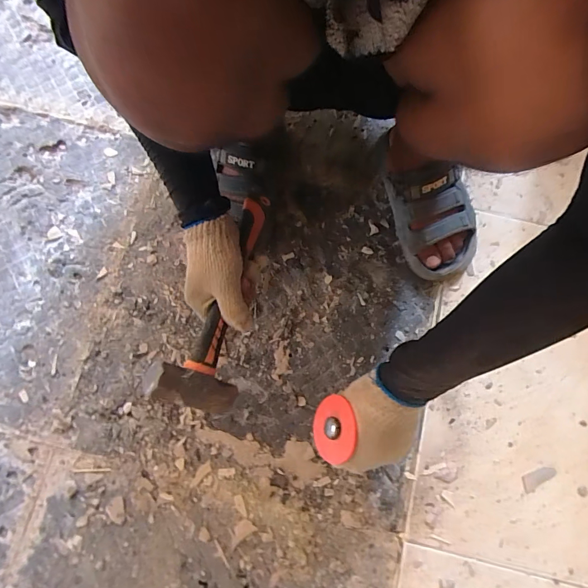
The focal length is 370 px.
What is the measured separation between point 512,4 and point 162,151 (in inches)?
14.48

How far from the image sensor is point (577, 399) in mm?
537

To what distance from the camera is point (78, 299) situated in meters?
0.591

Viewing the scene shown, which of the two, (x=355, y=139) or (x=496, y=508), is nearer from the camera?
(x=496, y=508)

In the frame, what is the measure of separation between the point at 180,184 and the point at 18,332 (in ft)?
1.257

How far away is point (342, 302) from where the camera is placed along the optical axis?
1.907 feet

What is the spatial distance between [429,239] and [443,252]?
3.6cm

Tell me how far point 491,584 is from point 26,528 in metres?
0.630

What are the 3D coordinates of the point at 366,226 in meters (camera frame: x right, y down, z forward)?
(0.118, -0.109, 0.607)

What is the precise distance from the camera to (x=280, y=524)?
51.3 cm

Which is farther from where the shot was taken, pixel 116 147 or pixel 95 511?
pixel 116 147

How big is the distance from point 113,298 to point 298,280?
0.957 ft

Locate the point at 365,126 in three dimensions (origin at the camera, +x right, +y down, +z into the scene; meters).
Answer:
(0.123, -0.291, 0.647)

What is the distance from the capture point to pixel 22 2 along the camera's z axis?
0.715 meters

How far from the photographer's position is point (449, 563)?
1.622 feet

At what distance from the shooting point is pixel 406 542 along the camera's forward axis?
50.5 centimetres

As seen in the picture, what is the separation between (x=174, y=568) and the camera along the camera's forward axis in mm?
501

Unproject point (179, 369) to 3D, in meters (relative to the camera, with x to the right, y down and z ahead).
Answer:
(-0.124, 0.082, 0.406)

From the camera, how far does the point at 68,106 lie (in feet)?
2.197

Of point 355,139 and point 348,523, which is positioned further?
point 355,139

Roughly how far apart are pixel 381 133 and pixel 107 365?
0.582 metres
